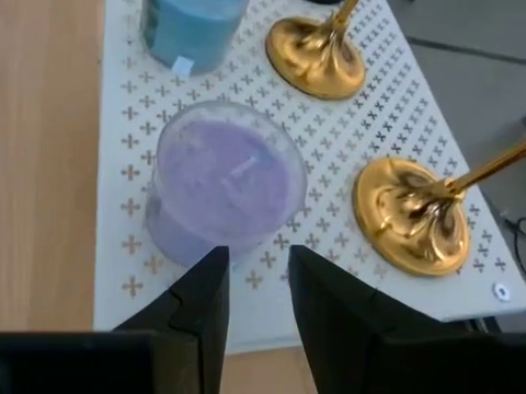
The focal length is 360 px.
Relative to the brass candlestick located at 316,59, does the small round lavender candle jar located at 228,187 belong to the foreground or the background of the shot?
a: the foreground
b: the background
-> a: the foreground
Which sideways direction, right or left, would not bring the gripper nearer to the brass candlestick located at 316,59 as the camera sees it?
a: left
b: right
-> a: left
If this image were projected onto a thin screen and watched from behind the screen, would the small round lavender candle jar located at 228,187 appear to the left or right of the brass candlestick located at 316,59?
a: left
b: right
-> b: right
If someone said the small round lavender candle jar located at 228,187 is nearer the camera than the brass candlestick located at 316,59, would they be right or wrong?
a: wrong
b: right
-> b: right
